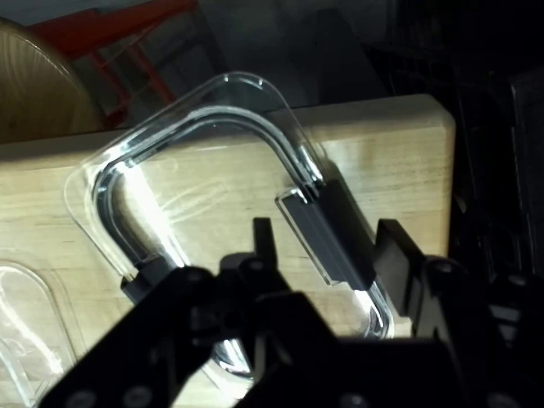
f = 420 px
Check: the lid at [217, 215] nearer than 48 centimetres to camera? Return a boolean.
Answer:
true
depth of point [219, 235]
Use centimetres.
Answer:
23.2 centimetres
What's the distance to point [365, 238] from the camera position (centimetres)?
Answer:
21.2 centimetres
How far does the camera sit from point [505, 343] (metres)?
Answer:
0.091 metres
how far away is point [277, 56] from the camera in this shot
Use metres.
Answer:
1.075 metres
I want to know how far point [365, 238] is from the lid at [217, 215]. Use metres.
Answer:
0.079 metres
